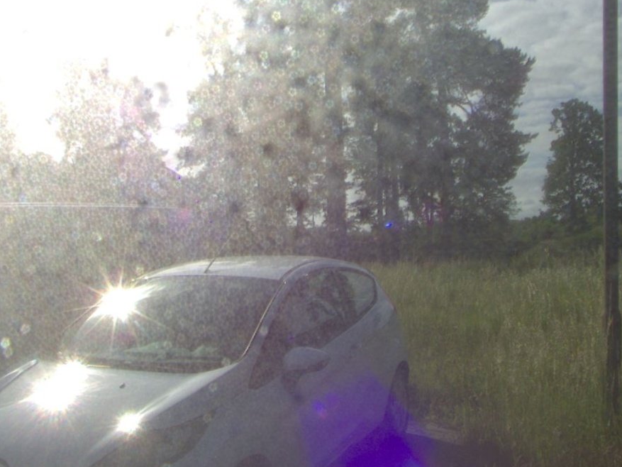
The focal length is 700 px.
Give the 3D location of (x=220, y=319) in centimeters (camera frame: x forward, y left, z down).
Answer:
(513, 68, 62)

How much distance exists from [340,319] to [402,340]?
103 cm

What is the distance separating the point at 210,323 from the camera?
5.15 metres

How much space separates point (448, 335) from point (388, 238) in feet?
143

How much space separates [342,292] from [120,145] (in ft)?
193

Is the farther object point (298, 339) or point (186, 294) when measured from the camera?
point (186, 294)

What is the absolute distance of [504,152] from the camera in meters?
47.3

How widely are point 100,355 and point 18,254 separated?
6.38 feet

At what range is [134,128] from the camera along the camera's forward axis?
64329 mm

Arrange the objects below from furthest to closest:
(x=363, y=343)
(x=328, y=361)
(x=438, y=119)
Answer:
(x=438, y=119) > (x=363, y=343) > (x=328, y=361)

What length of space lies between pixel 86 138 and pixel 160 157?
8.83m

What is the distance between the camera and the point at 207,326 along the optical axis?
17.0 feet

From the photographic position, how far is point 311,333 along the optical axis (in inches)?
187

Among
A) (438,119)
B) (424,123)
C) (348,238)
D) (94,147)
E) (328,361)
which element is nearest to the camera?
(328,361)

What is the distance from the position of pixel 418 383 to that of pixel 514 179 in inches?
1698

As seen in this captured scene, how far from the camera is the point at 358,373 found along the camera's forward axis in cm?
452

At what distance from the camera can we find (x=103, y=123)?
63.4 metres

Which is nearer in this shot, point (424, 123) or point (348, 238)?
point (348, 238)

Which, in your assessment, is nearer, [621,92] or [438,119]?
[621,92]

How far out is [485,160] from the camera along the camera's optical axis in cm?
4557

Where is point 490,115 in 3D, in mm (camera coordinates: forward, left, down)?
(48918, -11967, -7607)

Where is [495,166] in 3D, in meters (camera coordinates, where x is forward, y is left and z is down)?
(45.16, -11.37, -3.98)

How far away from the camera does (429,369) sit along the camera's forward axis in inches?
272
